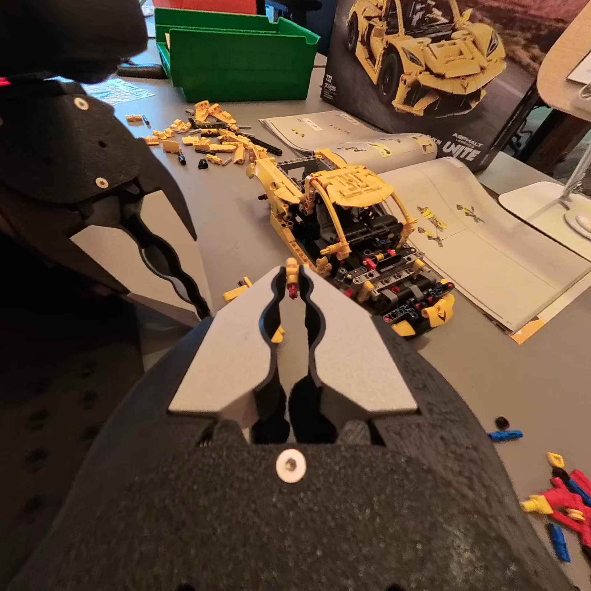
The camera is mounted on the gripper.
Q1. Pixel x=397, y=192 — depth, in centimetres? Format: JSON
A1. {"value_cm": 31.6}

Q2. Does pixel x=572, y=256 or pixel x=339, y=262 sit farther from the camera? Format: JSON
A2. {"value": "pixel x=572, y=256"}

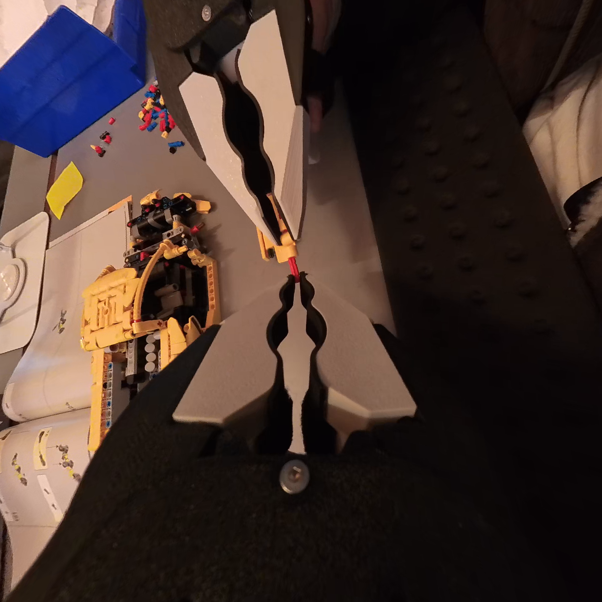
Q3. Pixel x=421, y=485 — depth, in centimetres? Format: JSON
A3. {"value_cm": 4.9}

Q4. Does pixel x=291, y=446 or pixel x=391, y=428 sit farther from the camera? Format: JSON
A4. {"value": "pixel x=291, y=446"}

